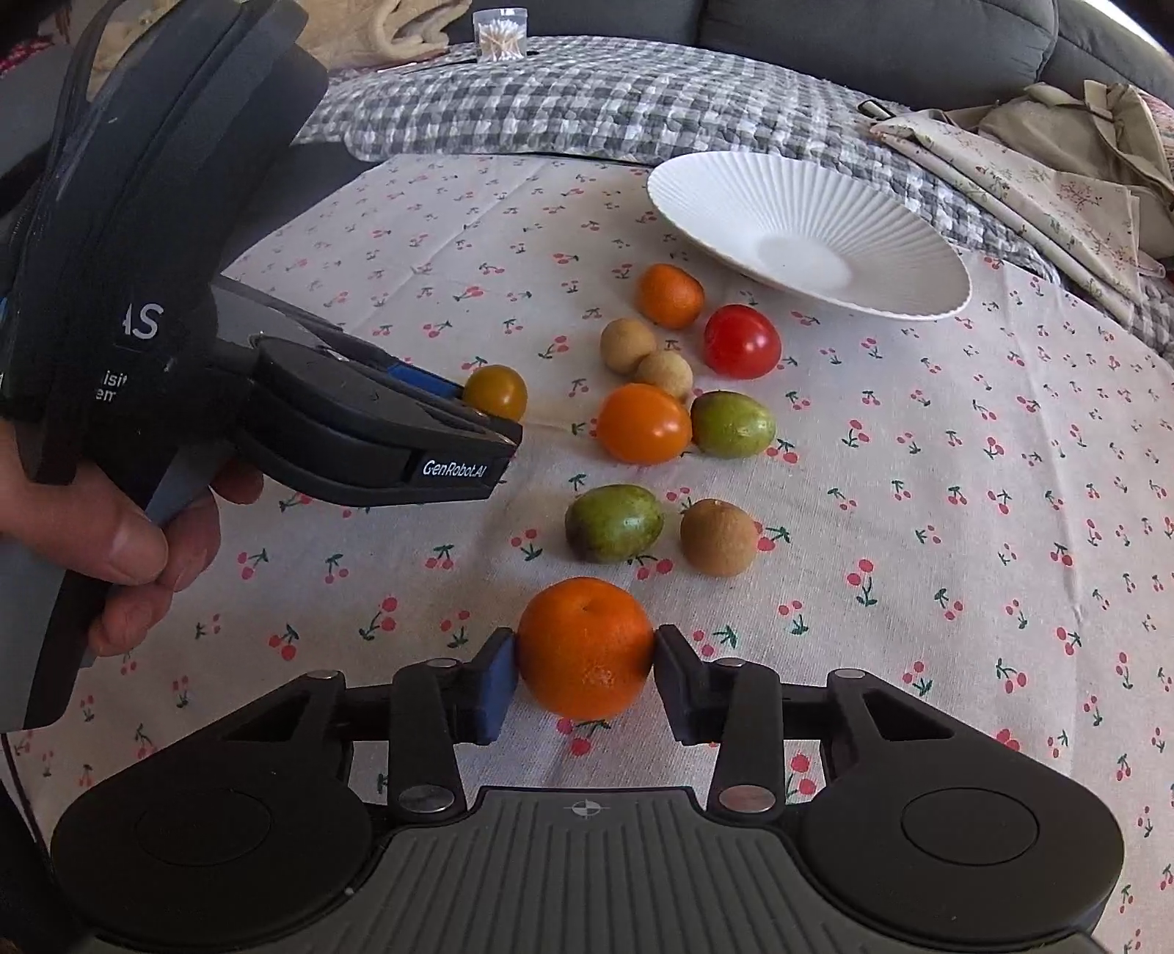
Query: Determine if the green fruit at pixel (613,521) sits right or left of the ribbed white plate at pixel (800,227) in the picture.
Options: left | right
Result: left
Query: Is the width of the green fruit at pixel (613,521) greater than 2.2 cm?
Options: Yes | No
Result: Yes
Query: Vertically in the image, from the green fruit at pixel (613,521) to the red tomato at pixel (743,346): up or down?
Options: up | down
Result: up
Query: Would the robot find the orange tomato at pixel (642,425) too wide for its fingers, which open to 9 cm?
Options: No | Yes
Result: No
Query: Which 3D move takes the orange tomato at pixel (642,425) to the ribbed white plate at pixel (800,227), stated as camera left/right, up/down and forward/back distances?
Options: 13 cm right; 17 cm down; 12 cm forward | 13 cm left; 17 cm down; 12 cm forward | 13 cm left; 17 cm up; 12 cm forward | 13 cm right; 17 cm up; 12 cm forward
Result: 13 cm right; 17 cm up; 12 cm forward
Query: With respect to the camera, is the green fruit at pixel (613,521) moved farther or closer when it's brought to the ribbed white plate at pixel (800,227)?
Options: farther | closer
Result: farther
